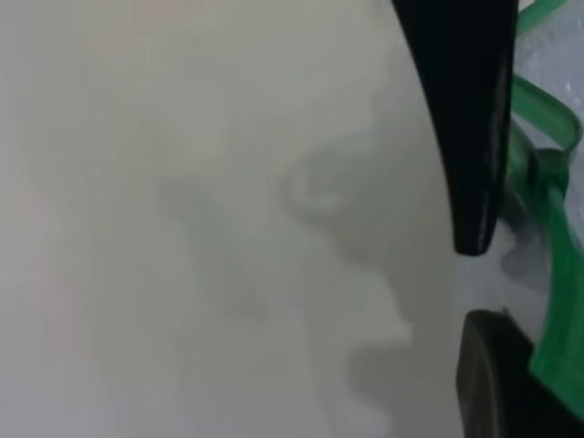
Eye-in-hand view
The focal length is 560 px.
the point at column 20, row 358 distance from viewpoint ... 342 millimetres
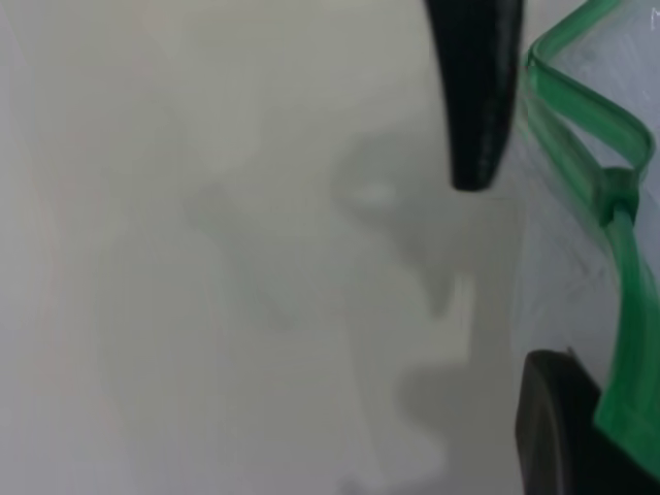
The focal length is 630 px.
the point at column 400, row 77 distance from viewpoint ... 348 millimetres
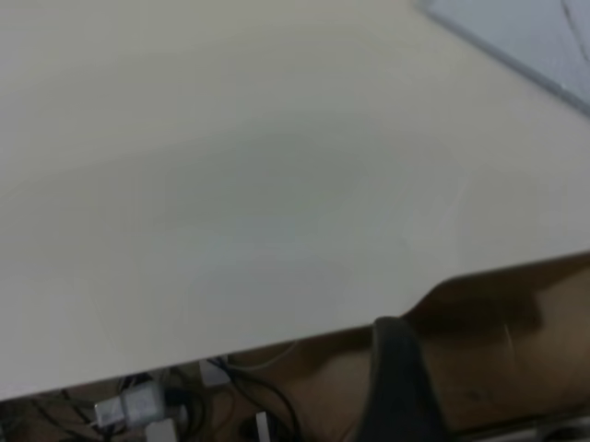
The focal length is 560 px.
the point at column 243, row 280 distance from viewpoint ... 460 millimetres
